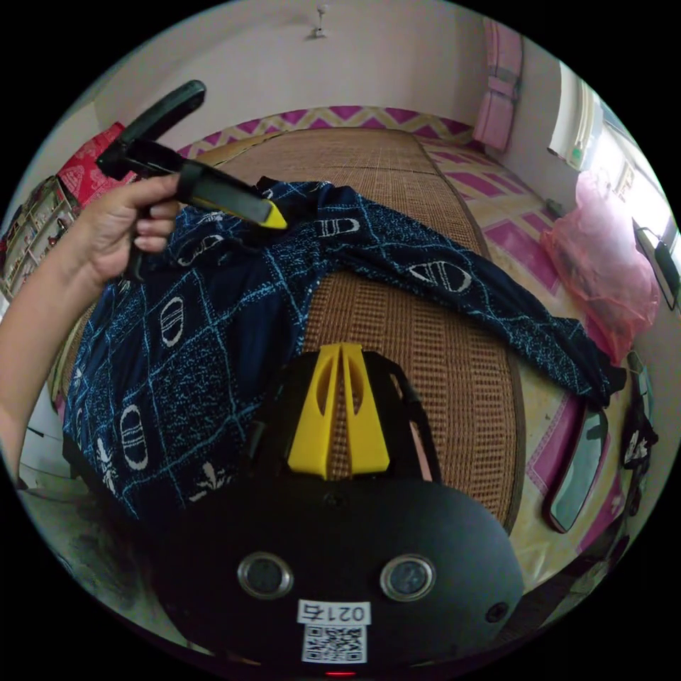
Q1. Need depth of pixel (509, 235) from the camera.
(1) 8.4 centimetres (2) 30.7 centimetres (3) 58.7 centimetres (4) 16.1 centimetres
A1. 2

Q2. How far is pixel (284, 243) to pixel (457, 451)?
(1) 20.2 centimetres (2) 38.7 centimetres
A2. 2

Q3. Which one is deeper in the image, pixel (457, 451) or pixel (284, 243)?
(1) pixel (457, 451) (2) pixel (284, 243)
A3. 2

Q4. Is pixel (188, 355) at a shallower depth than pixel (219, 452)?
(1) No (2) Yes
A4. 1

